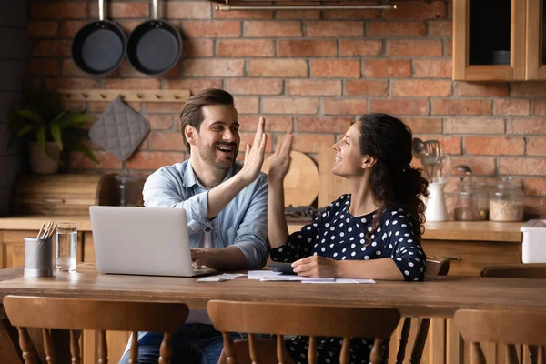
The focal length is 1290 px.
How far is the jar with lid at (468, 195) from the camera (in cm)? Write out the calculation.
Edges: (470, 174), (470, 221)
Physical size ≈ 22.7 cm
Size in pixels = 221 − 174 = 47 px
Depth = focal length × physical size / size in pixels = 1290 × 22.7 / 47 = 623.0 cm
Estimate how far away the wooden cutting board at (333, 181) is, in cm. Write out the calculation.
Edges: (326, 145), (325, 206)
Physical size ≈ 30.8 cm
Size in pixels = √((326 − 325)² + (206 − 145)²) = 61 px
Depth = focal length × physical size / size in pixels = 1290 × 30.8 / 61 = 651.3 cm
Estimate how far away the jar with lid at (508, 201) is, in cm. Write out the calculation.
Edges: (506, 175), (506, 222)
Physical size ≈ 22.3 cm
Size in pixels = 222 − 175 = 47 px
Depth = focal length × physical size / size in pixels = 1290 × 22.3 / 47 = 612.1 cm
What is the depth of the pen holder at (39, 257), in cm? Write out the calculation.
Edges: (37, 238), (37, 277)
Physical size ≈ 11.8 cm
Size in pixels = 277 − 238 = 39 px
Depth = focal length × physical size / size in pixels = 1290 × 11.8 / 39 = 390.3 cm
